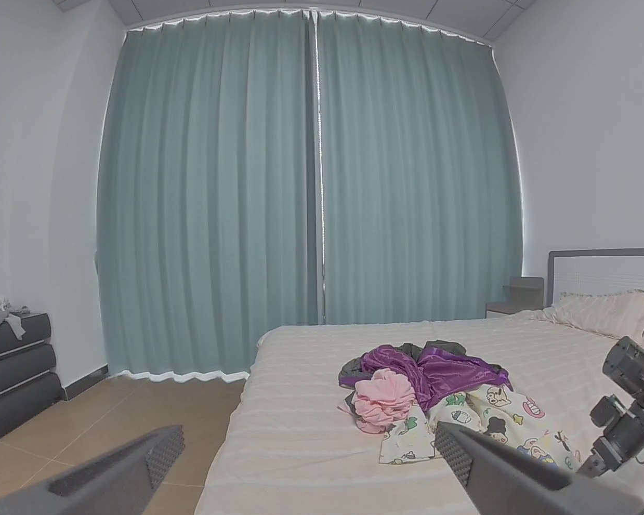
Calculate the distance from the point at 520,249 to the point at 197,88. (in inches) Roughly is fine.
About 110 inches apart.
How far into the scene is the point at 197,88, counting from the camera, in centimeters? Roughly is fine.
About 170 centimeters.
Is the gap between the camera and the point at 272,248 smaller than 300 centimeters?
yes
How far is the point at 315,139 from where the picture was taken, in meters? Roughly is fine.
Estimated at 1.76 meters.
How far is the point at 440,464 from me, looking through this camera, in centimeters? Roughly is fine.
The camera is 33 centimeters from the point at 440,464.
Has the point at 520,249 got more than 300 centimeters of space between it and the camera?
no
